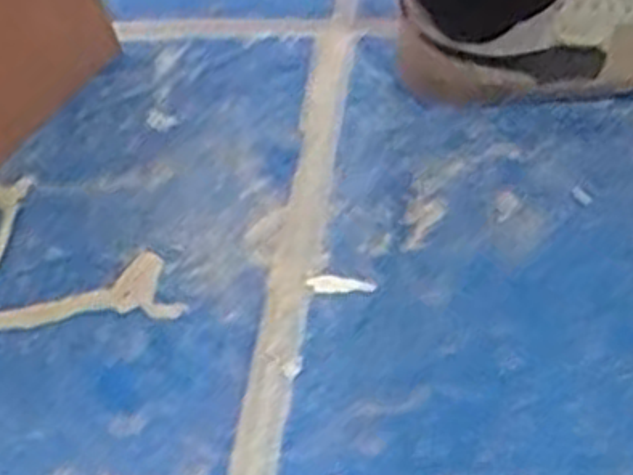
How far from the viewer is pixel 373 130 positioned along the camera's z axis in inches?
33.26

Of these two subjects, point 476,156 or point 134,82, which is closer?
point 476,156

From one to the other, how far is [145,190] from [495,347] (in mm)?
279

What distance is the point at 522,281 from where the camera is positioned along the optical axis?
72.6 cm

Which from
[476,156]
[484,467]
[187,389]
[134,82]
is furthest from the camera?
[134,82]

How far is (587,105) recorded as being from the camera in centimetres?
79.2

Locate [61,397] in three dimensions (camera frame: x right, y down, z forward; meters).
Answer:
(-0.161, 0.103, 0.727)

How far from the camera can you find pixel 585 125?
788mm

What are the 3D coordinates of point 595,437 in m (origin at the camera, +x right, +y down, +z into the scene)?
(0.169, 0.121, 0.649)

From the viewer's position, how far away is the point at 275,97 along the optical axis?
0.87 metres

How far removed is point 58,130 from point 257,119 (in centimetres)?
15.1

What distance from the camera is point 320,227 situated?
785mm

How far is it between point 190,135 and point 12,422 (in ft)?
0.84

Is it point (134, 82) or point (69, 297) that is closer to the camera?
point (69, 297)

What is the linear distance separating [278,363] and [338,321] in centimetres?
4.9

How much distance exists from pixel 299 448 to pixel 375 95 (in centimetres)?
30.5

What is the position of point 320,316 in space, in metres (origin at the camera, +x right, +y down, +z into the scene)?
(0.003, 0.053, 0.742)

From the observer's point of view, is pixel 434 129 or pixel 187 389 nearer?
pixel 187 389

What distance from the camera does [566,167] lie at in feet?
2.52

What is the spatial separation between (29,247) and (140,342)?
120 mm

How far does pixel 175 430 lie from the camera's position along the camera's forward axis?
2.300 feet

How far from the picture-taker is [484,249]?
29.36 inches

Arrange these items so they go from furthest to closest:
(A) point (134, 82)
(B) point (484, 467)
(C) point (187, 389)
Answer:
(A) point (134, 82) > (C) point (187, 389) > (B) point (484, 467)
